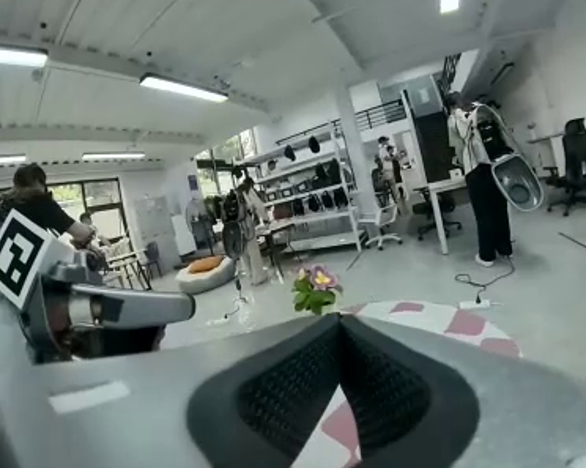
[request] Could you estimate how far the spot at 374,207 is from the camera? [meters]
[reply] roughly 3.12 m
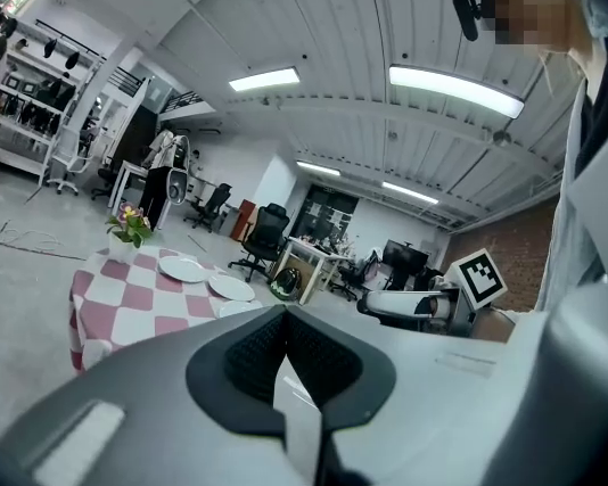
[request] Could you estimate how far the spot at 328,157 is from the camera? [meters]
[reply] roughly 4.11 m
